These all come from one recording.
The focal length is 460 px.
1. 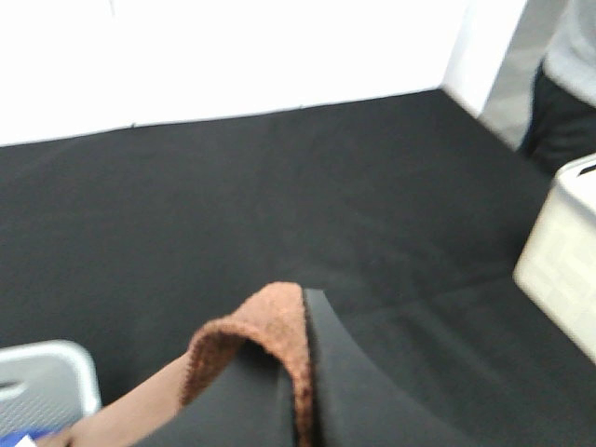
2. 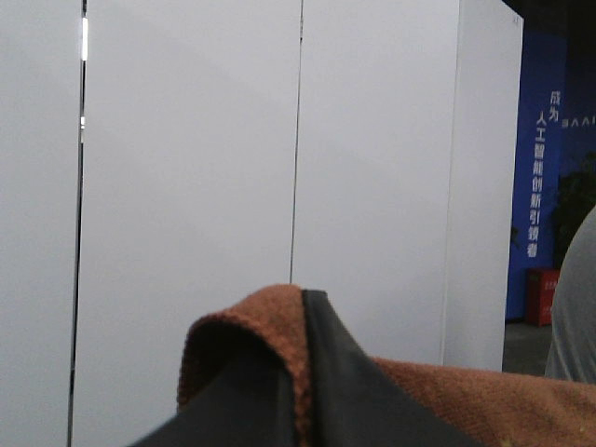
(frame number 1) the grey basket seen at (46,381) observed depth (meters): 0.480
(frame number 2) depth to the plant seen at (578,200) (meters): 5.318
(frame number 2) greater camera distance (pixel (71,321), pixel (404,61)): pixel (404,61)
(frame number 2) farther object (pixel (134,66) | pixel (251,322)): pixel (134,66)
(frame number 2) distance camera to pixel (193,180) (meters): 0.866
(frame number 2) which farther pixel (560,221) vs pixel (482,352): pixel (560,221)
